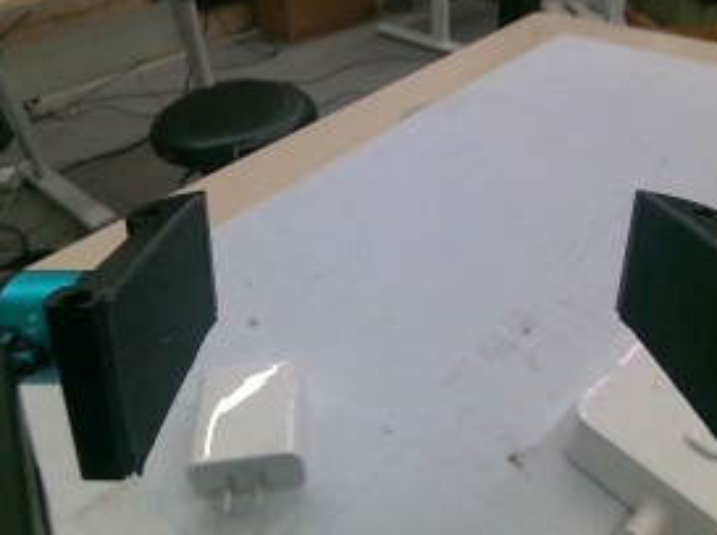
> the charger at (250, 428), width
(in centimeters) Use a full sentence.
The width across the charger at (250, 428) works out to 4.5 centimetres.
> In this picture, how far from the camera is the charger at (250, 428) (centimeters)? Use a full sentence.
In camera coordinates, the charger at (250, 428) has a depth of 23.9 centimetres.
